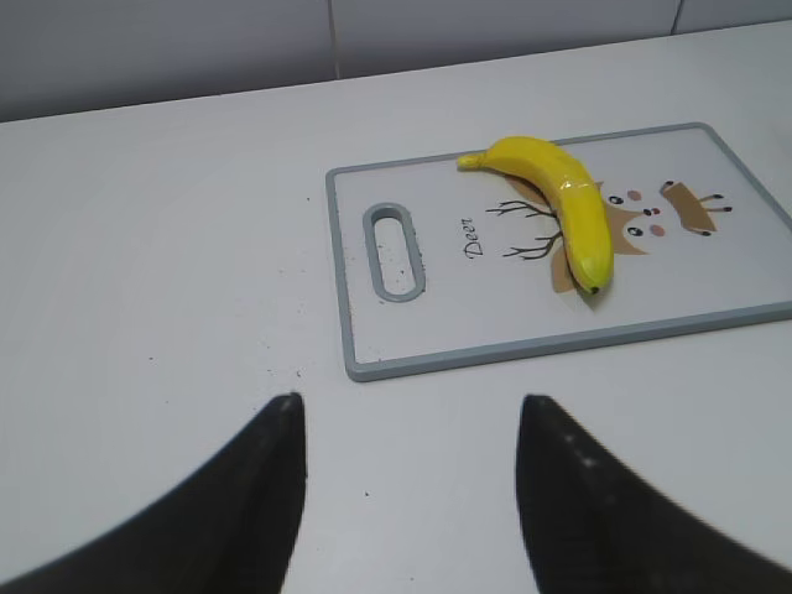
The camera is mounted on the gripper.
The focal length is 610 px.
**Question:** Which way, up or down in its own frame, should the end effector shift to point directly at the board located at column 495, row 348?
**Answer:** The gripper should go down.

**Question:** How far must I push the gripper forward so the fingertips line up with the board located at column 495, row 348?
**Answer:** 27.4 cm in the pointing direction.

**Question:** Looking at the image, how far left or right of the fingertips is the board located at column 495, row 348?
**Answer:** 6.2 cm to the right.

